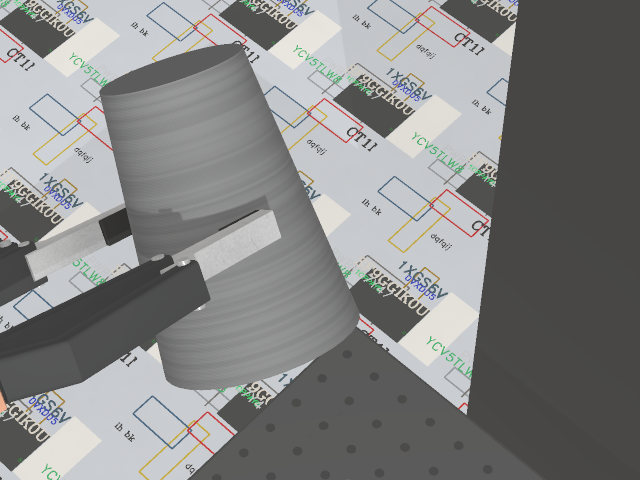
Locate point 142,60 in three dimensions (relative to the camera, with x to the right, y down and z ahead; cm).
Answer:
(-23.0, -23.3, 215.6)

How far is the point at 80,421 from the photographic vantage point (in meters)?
1.882

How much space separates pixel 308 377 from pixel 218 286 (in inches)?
10.68

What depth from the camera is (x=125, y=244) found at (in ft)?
6.583

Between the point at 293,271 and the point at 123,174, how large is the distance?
71mm

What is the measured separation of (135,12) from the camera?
7.215ft

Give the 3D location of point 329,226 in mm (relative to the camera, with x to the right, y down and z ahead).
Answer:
(12, -16, 2015)

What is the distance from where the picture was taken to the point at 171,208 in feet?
1.952

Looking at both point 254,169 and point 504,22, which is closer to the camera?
point 254,169

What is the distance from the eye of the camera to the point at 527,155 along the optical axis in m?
0.906

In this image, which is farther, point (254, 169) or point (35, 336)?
point (254, 169)

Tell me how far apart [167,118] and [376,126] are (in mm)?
1515

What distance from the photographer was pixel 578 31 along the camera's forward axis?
79.7 centimetres

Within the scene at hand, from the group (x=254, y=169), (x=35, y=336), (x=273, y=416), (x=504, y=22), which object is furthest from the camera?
(x=504, y=22)

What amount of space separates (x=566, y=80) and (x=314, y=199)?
1212 mm

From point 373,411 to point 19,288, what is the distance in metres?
0.276

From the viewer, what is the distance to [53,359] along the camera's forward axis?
50.5cm

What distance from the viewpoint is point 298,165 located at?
206.3 centimetres

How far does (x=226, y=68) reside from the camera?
23.33 inches

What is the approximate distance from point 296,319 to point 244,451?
0.250 m

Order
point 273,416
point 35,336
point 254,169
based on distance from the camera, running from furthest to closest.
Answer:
point 273,416 > point 254,169 > point 35,336

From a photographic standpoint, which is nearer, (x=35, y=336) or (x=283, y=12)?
(x=35, y=336)

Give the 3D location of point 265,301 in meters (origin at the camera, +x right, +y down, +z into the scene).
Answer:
(-0.020, 0.022, 0.600)
